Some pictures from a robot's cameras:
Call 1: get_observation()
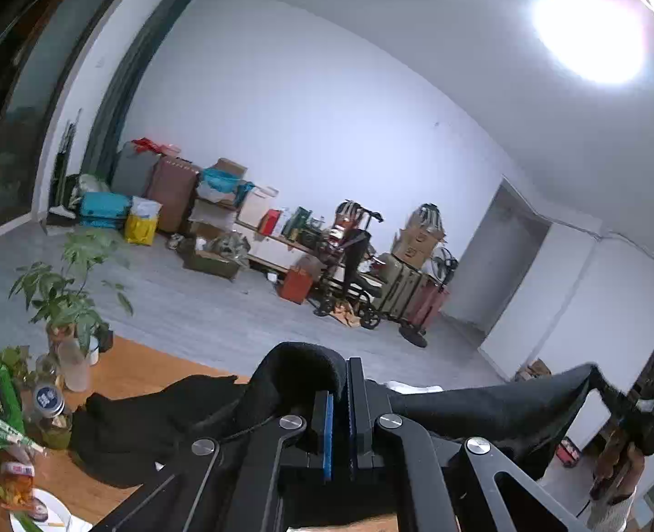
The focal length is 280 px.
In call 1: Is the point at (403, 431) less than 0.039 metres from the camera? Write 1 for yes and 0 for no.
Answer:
0
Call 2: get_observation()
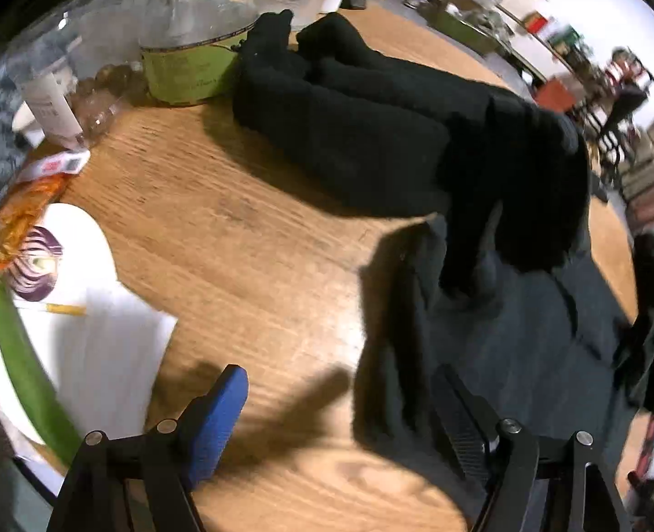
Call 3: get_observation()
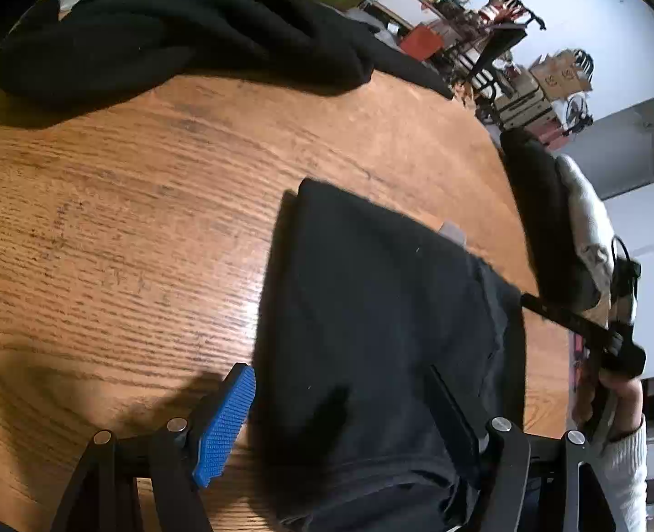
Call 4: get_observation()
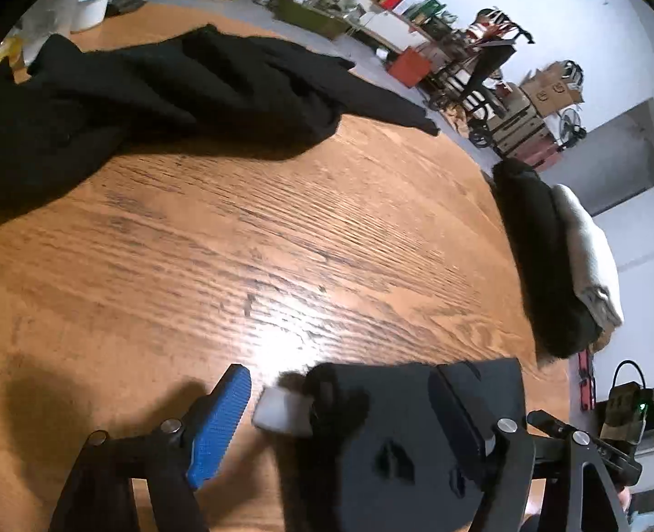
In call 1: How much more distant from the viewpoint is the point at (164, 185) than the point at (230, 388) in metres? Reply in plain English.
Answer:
Depth-wise, the point at (164, 185) exceeds the point at (230, 388) by 1.482 metres.
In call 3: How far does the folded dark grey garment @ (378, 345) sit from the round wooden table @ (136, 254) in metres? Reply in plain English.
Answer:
distance from the round wooden table @ (136, 254) to the folded dark grey garment @ (378, 345) is roughly 0.141 metres
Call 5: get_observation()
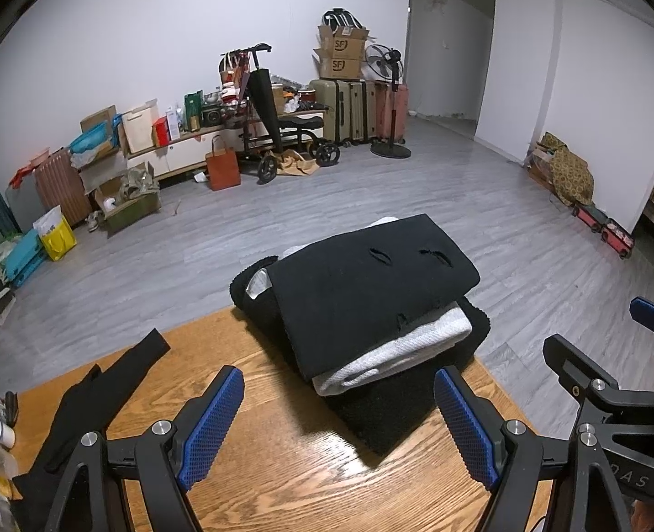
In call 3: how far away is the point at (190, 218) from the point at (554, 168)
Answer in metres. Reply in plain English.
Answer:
A string stretched from the point at (554, 168) to the point at (190, 218) would measure 0.624 metres.
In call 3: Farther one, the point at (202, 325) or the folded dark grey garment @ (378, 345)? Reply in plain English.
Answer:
Out of the point at (202, 325) and the folded dark grey garment @ (378, 345), the one further from the camera is the folded dark grey garment @ (378, 345).
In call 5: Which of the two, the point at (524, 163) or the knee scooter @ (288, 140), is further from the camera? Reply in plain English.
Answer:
Between the point at (524, 163) and the knee scooter @ (288, 140), the more distant from the lens is the point at (524, 163).
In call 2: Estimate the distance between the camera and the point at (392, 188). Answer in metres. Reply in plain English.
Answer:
The z-distance from the camera to the point at (392, 188) is 0.187 metres.
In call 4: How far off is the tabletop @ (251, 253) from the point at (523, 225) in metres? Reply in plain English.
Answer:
In the real scene, the point at (523, 225) and the tabletop @ (251, 253) are separated by 0.553 metres, point to point.
